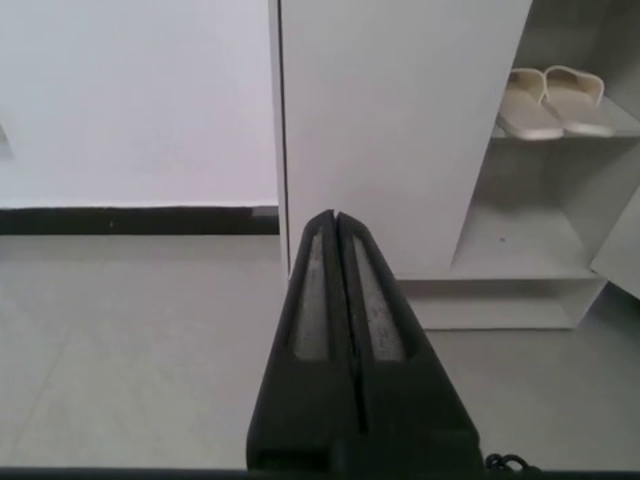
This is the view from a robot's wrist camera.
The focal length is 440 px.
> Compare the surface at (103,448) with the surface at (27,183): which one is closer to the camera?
The closer one is the surface at (103,448).
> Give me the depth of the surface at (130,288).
Approximately 86 cm.
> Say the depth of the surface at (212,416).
The depth is 67 cm.
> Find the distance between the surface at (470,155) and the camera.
Looks like 57 cm.
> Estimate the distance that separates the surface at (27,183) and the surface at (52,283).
Just about 22 cm.
